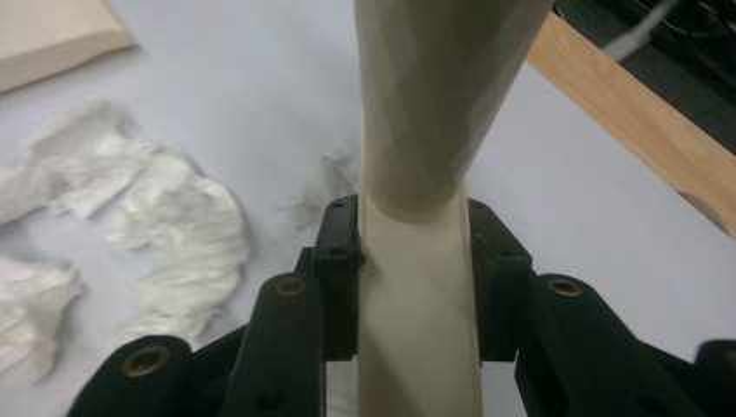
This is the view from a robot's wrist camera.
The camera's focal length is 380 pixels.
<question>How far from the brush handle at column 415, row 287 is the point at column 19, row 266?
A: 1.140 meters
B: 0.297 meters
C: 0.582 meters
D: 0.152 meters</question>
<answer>D</answer>
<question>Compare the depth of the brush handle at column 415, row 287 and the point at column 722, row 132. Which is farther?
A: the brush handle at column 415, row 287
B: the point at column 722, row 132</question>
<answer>B</answer>
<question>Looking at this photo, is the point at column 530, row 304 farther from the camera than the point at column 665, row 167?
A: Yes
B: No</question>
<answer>B</answer>
